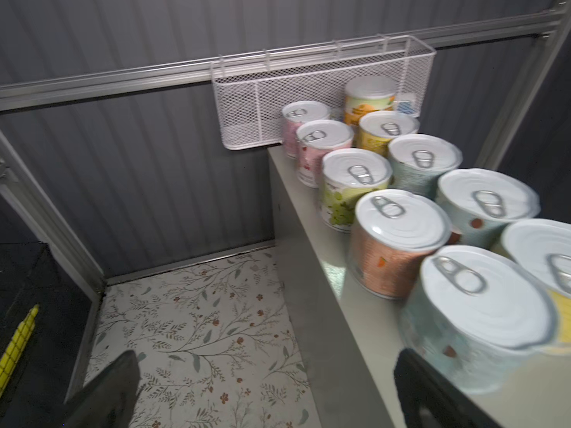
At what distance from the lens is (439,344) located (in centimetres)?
17.7

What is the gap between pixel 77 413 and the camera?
6.2 centimetres

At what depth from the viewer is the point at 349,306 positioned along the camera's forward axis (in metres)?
0.24

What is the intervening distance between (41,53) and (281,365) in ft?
2.23

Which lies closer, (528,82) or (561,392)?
(561,392)

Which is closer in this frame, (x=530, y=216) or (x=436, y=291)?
(x=436, y=291)

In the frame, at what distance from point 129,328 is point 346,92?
2.141 ft

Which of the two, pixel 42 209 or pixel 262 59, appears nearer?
pixel 262 59

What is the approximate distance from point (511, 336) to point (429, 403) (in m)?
0.12

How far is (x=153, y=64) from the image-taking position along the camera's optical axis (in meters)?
0.46

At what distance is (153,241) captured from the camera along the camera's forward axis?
0.69 meters

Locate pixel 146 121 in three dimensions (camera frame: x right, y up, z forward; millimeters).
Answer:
(-286, 177, 513)

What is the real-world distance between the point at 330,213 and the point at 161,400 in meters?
0.48

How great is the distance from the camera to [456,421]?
0.224ft

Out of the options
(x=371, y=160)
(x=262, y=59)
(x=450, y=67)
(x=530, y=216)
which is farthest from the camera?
(x=450, y=67)

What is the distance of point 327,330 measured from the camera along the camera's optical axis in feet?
0.97

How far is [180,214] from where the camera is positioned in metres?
0.67

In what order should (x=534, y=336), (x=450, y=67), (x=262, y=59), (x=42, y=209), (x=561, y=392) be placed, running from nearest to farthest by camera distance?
1. (x=534, y=336)
2. (x=561, y=392)
3. (x=262, y=59)
4. (x=42, y=209)
5. (x=450, y=67)

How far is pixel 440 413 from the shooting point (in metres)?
0.07

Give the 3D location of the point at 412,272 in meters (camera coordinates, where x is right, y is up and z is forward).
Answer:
(0.101, -0.044, 0.217)

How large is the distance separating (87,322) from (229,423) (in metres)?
0.47

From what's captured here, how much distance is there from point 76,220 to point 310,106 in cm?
59.6

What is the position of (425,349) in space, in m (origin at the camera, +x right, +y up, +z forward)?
(0.097, -0.089, 0.190)
